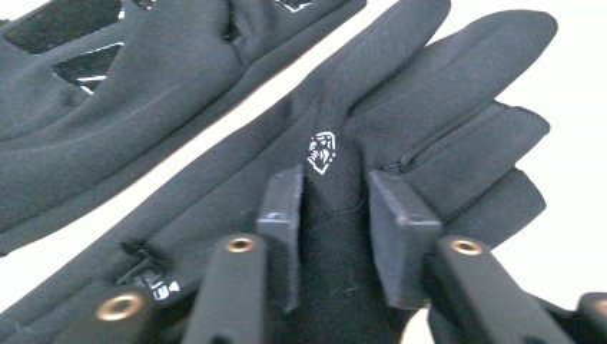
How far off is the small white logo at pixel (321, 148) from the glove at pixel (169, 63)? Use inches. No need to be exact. 2 in
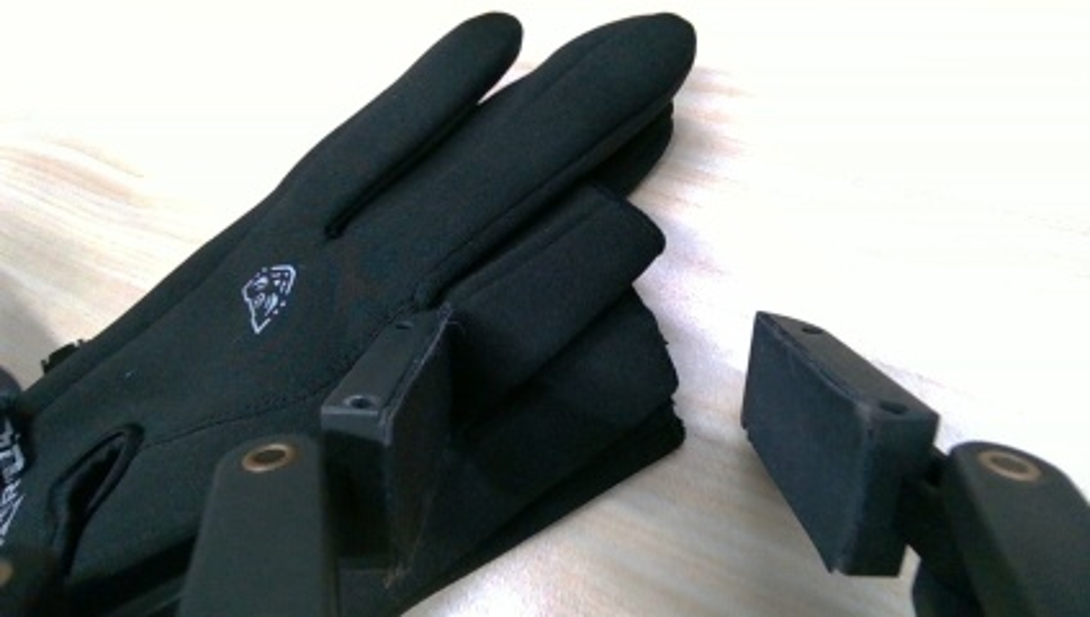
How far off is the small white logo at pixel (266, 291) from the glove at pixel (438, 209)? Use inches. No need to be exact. 2 in
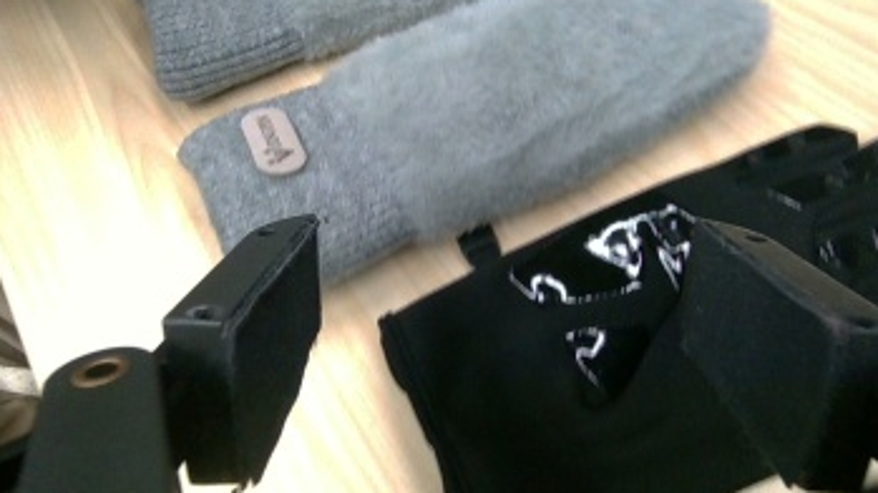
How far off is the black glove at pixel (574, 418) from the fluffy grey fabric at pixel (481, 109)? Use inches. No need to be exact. 4 in
